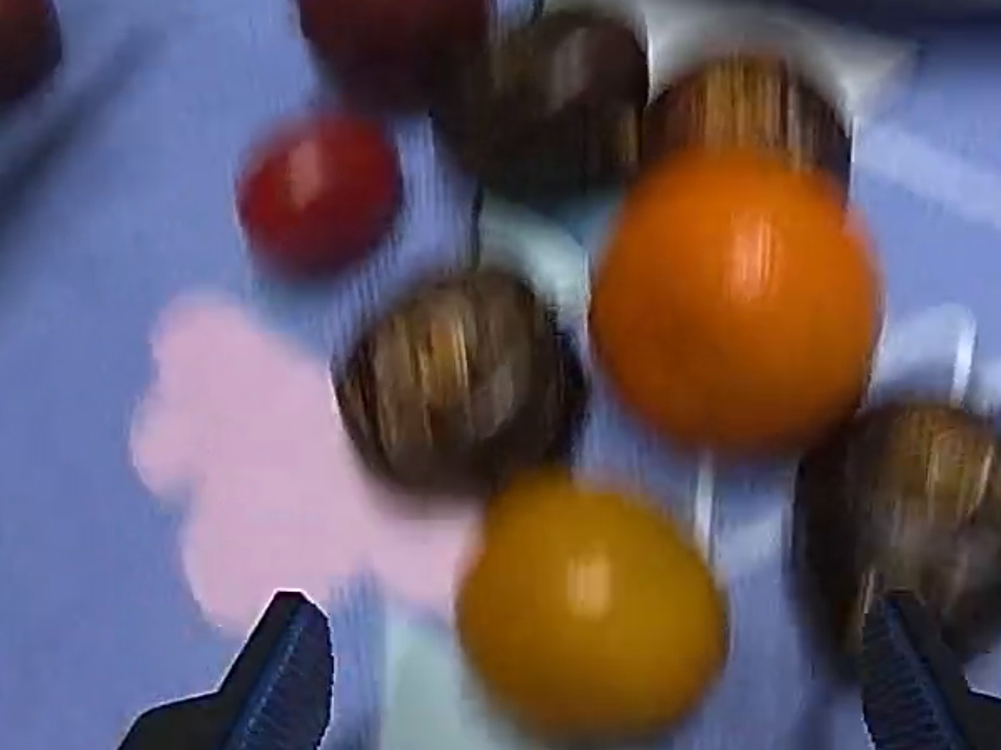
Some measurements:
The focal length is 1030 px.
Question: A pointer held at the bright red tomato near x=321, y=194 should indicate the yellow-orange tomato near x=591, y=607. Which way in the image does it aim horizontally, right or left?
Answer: right

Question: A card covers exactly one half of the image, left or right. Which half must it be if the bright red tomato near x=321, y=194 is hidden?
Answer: left

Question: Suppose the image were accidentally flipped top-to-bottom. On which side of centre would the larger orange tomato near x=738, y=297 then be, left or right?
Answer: right

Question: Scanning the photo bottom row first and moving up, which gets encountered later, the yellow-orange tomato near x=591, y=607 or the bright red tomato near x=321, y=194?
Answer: the bright red tomato

